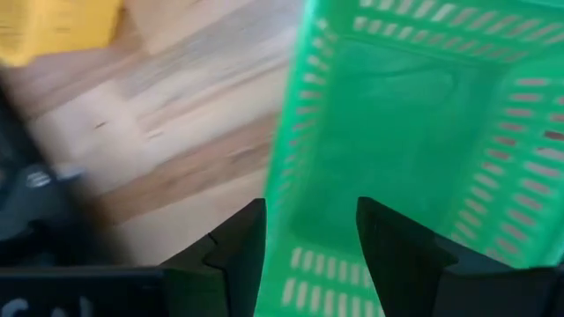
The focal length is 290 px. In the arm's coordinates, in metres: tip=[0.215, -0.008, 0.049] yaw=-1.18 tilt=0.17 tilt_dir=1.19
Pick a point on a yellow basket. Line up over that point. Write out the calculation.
Yellow basket: at (46, 25)
Where the gripper would land: (315, 169)
Offset right in the picture: about -0.114 m
Offset up in the picture: about 0.073 m
Picture right, in the arm's axes = (cos(yaw), sin(yaw)) = (cos(-1.18), sin(-1.18)) = (0.381, -0.925)
Picture up, in the arm's axes = (-sin(yaw), cos(yaw)) = (0.925, 0.381)
Move = offset right * picture right + offset up * picture up = -0.114 * (0.381, -0.925) + 0.073 * (0.925, 0.381) = (0.024, 0.133) m
New position = tip + move = (0.215, -0.008) + (0.024, 0.133) = (0.239, 0.125) m
Distance to move = sqrt(0.024^2 + 0.133^2) = 0.135 m
Lined up before moving (within 0.02 m)? 0.135 >= 0.02, so no
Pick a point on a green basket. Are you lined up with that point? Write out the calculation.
Green basket: at (421, 129)
Where the gripper would land: (315, 169)
Offset right in the picture: about 0.059 m
Offset up in the picture: about 0.025 m
Picture right, in the arm's axes = (cos(yaw), sin(yaw)) = (cos(-1.18), sin(-1.18)) = (0.381, -0.925)
Picture up, in the arm's axes = (-sin(yaw), cos(yaw)) = (0.925, 0.381)
Move = offset right * picture right + offset up * picture up = 0.059 * (0.381, -0.925) + 0.025 * (0.925, 0.381) = (0.046, -0.045) m
New position = tip + move = (0.215, -0.008) + (0.046, -0.045) = (0.261, -0.053) m
Distance to move = sqrt(0.046^2 + (-0.045)^2) = 0.064 m
Lined up (within 0.02 m)? 0.064 >= 0.02, so no
